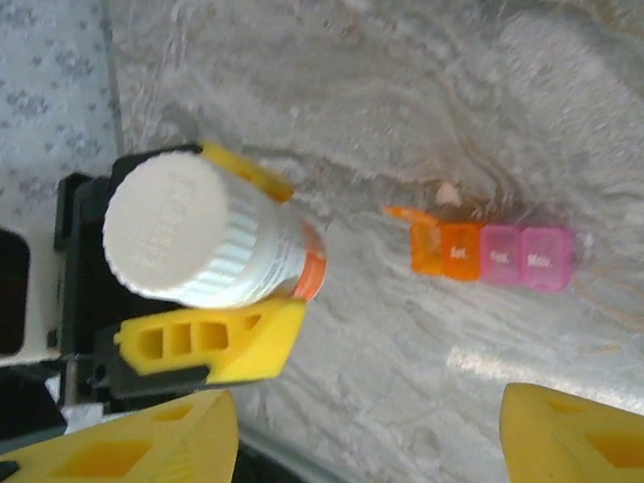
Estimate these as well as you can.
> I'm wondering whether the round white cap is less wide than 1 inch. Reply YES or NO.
NO
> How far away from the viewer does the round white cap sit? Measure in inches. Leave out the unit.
5.0
